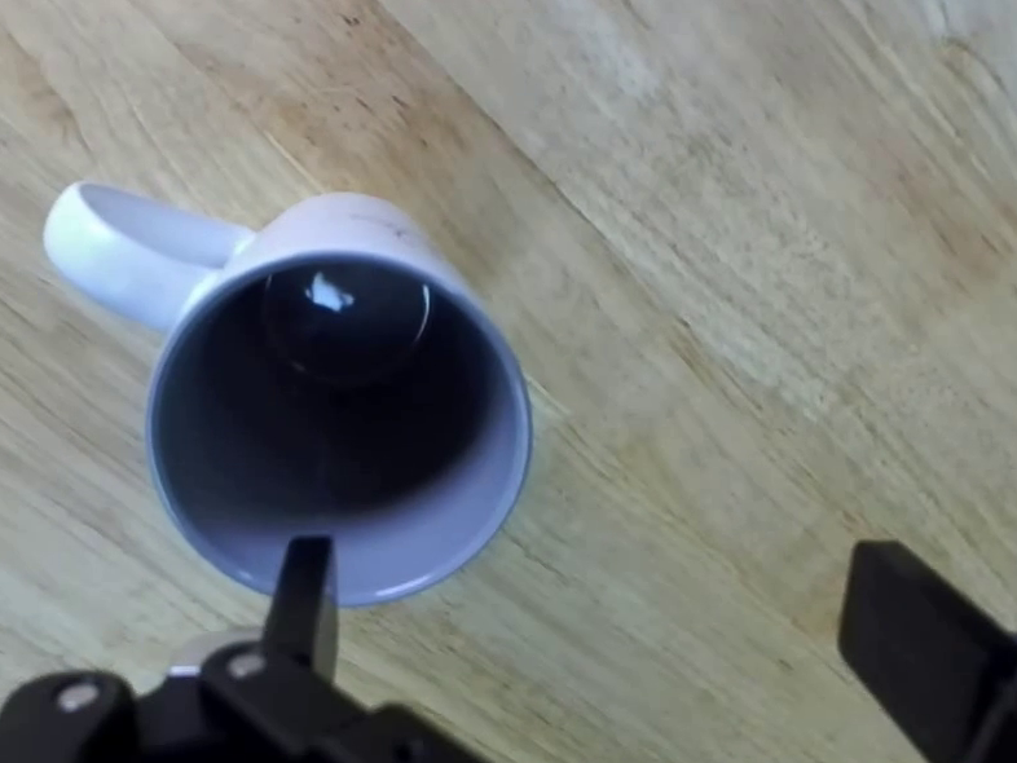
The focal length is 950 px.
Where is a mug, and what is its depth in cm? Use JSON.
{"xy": [343, 429], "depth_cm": 31.0}
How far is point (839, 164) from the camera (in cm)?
31.5
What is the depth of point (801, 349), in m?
0.342
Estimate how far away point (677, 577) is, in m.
0.381
